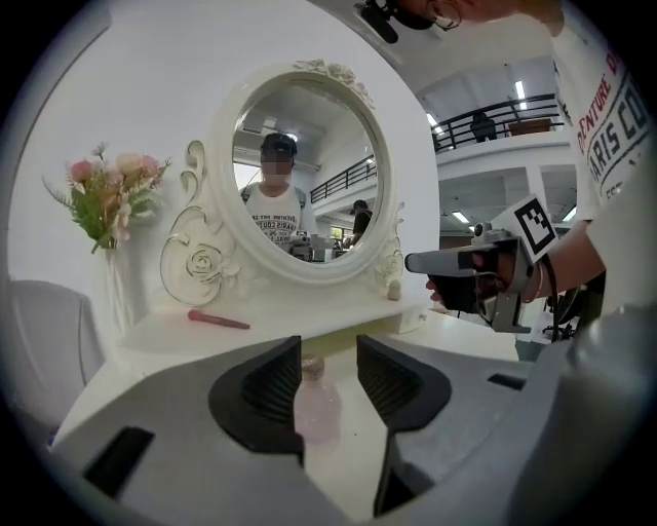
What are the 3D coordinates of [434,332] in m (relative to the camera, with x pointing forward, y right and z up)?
(0.400, 0.323, -0.218)

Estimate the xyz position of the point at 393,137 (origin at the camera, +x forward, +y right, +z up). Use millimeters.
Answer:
(487, 252, 489)

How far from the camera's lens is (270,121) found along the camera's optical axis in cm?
29.6

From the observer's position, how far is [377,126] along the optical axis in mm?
435

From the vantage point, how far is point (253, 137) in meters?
0.279

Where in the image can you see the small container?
(316, 412)

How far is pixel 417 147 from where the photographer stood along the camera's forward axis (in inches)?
24.59

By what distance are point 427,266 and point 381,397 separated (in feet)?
0.484

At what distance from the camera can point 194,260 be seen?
22.5cm

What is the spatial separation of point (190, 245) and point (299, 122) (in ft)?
1.336

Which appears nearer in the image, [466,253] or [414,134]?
[466,253]

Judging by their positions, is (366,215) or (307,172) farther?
(366,215)

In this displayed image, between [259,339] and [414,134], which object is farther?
[414,134]

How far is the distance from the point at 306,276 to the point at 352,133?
1.614 feet

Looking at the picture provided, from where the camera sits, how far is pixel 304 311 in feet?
1.110

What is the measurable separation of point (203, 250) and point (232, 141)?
0.717 feet

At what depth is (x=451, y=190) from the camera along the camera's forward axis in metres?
2.784

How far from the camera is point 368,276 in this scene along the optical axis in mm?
460
